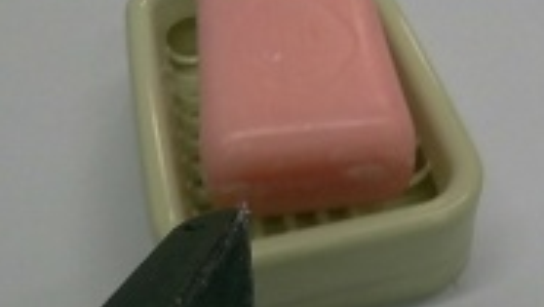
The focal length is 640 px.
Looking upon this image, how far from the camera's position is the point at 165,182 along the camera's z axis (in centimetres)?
16.4

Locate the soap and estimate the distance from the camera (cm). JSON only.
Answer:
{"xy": [302, 83], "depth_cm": 16.7}

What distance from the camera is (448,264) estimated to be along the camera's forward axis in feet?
0.533

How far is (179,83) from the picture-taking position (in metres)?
0.210

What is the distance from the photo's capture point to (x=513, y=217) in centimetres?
18.5

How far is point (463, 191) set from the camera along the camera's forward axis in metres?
0.154

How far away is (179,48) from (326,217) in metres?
0.091

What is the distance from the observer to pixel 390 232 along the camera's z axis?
0.149m

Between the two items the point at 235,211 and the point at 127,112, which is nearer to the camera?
the point at 235,211

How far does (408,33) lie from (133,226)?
0.102 metres

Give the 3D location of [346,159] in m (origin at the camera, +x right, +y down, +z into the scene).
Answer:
(0.019, 0.001, 0.157)

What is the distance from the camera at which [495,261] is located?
0.572 ft

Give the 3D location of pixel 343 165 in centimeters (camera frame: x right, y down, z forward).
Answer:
(1.8, 0.3, 15.7)

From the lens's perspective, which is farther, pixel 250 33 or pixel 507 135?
pixel 507 135

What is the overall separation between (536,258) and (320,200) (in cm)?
6.8

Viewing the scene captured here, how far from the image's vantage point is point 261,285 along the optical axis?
5.96 inches

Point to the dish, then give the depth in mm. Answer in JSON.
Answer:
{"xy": [349, 258], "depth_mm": 151}

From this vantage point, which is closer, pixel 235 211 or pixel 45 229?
pixel 235 211

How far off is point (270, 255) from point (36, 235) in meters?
0.082
